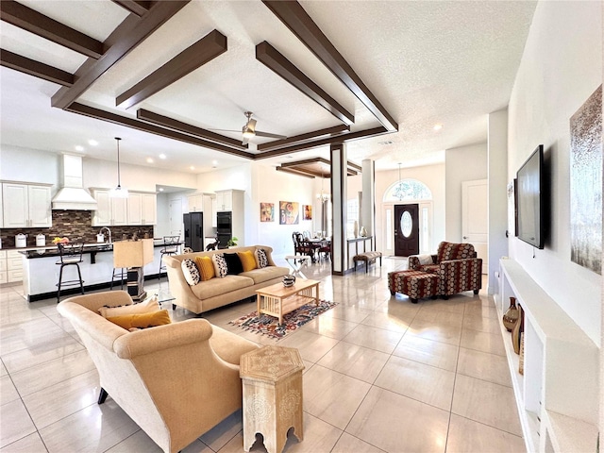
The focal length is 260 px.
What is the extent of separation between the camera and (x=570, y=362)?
113 centimetres

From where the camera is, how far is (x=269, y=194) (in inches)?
347

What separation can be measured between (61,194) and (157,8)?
6454 millimetres

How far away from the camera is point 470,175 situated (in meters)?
6.44

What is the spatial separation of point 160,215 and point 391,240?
9.18m

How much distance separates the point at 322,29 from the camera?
2582 mm

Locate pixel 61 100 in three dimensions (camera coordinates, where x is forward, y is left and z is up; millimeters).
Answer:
(3650, 3422, 1795)

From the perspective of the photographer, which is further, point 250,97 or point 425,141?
point 425,141

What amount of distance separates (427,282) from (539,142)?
2.62 meters

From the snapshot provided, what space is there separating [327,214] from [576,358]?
33.6 feet

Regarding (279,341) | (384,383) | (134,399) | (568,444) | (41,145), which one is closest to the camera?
(568,444)

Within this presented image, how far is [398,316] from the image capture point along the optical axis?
3.60 m

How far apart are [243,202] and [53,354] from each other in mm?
6020

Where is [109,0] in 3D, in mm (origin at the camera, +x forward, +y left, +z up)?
(2180, 1634, 1923)

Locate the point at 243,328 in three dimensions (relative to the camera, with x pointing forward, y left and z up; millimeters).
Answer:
(3271, 753, -1308)

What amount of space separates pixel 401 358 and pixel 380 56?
132 inches

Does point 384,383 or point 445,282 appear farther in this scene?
point 445,282

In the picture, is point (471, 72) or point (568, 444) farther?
point (471, 72)

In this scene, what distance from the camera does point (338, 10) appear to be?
2.34 metres

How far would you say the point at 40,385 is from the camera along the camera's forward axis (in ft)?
7.22

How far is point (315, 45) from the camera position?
2.59 meters

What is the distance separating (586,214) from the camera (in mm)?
1113

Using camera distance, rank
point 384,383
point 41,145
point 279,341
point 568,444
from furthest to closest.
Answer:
point 41,145
point 279,341
point 384,383
point 568,444
